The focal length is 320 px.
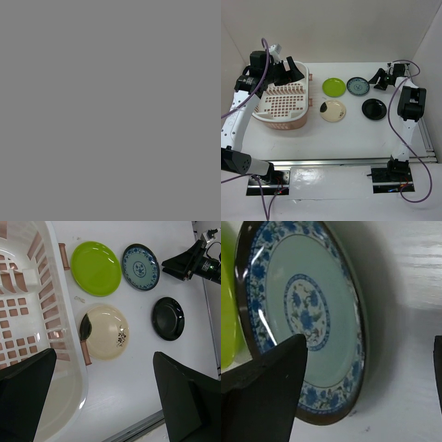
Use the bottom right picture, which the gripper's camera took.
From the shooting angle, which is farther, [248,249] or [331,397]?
[248,249]

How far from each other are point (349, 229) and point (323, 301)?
5.1cm

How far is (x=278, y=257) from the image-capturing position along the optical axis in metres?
0.23

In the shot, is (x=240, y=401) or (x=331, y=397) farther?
(x=331, y=397)

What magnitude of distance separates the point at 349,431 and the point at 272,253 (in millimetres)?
135

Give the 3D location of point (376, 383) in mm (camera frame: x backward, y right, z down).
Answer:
(-188, 27, 30)

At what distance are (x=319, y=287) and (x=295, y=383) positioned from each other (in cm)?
8.3

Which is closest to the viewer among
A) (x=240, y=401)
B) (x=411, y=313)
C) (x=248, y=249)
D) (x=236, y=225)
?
(x=240, y=401)

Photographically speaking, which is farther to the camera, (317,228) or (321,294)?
(321,294)

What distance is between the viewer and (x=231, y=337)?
0.33 meters

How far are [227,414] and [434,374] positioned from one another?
10.3cm

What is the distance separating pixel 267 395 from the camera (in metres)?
0.11

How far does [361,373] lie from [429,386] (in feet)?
0.12

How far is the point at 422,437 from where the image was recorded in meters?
0.17

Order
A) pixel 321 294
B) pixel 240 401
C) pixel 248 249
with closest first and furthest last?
pixel 240 401 → pixel 321 294 → pixel 248 249

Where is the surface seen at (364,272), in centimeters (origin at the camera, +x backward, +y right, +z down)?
(-17.2, 1.8, -3.2)

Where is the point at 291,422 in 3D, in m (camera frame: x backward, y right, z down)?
(-0.132, -0.015, 0.035)

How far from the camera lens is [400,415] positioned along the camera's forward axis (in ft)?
0.59

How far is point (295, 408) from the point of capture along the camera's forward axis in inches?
5.44

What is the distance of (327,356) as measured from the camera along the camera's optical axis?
214mm

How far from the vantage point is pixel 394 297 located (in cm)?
15.9

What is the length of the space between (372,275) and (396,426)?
88 millimetres

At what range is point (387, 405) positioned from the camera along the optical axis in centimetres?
18.5
